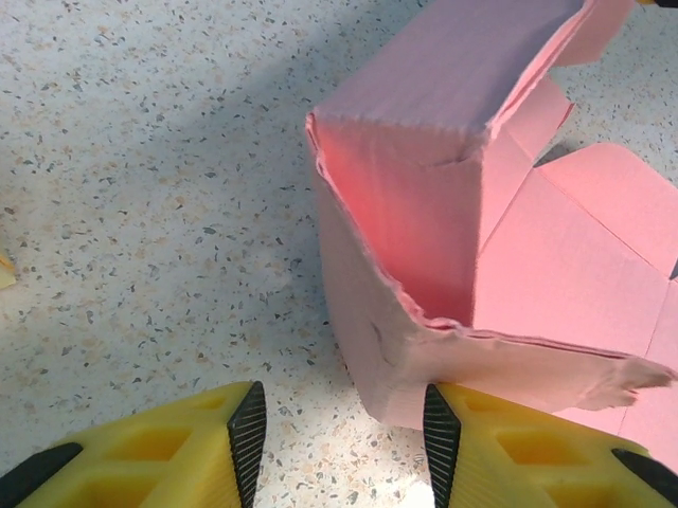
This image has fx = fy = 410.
Input: From this vantage point, how far off is the table at (127, 159)? Answer in a sentence.
Output: The picture puts the table at (127, 159) at a depth of 17.3 cm.
Input: What's the z-distance of the paper box at (408, 212) from the camera? Answer in a sentence.
Output: The z-distance from the camera to the paper box at (408, 212) is 8.1 cm.
Input: depth from camera for pixel (420, 132)
Answer in a sentence.
Output: Pixel (420, 132) lies at roughly 6.9 cm from the camera.
Input: Pixel (104, 292) is how far from the camera? Answer in a sentence.
Output: The distance from the camera to pixel (104, 292) comes out to 15.4 cm.
Input: quick check: pixel (655, 212) or pixel (226, 107) closer to cam? Answer in a sentence.
Output: Of pixel (655, 212) and pixel (226, 107), the camera is closer to pixel (226, 107).
Input: Give the depth of pixel (167, 279) relative to the camera. Answer in a sentence.
Output: Pixel (167, 279) lies at roughly 16.2 cm from the camera.
Input: I'm checking: pixel (293, 114) further than 30 cm from the camera? True or false?
Output: false
